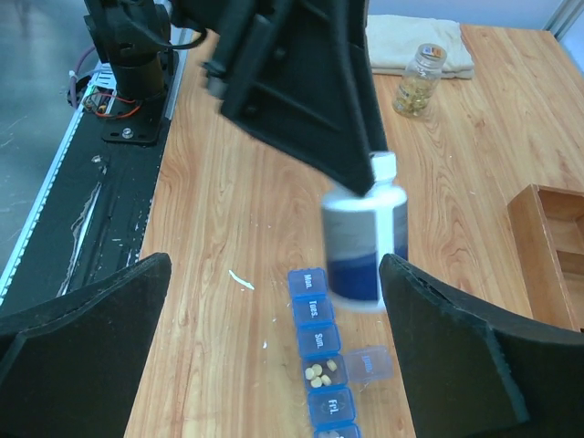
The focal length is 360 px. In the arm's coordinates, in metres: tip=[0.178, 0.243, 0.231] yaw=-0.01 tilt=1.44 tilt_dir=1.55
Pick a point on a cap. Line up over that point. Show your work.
Cap: at (384, 161)
Going straight down, the gripper lands at: (253, 363)
Offset right in the image ≈ 0.053 m
Offset up in the image ≈ 0.056 m
Image right, in the arm's axes = (cos(yaw), sin(yaw)) = (cos(-0.01), sin(-0.01)) = (1.000, -0.010)
Image up, in the arm's axes = (-sin(yaw), cos(yaw)) = (0.010, 1.000)
Move = offset right × image right + offset up × image up = 0.053 × (1.000, -0.010) + 0.056 × (0.010, 1.000) = (0.054, 0.055) m
Goal = tip + move = (0.178, 0.243) + (0.054, 0.055) = (0.232, 0.298) m
Length of the move = √(0.054² + 0.055²) = 0.077 m
Lined up to begin with (within 0.02 m)? 0.077 ≥ 0.02, so no
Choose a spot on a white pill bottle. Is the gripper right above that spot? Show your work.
White pill bottle: at (363, 228)
Going straight down, the gripper lands at: (253, 363)
Offset right in the image ≈ 0.046 m
Offset up in the image ≈ 0.026 m
Image right, in the arm's axes = (cos(yaw), sin(yaw)) = (cos(-0.01), sin(-0.01)) = (1.000, -0.010)
Image up, in the arm's axes = (-sin(yaw), cos(yaw)) = (0.010, 1.000)
Move = offset right × image right + offset up × image up = 0.046 × (1.000, -0.010) + 0.026 × (0.010, 1.000) = (0.046, 0.026) m
Goal = tip + move = (0.178, 0.243) + (0.046, 0.026) = (0.224, 0.269) m
Length of the move = √(0.046² + 0.026²) = 0.053 m
Lined up (within 0.02 m)? 0.053 ≥ 0.02, so no
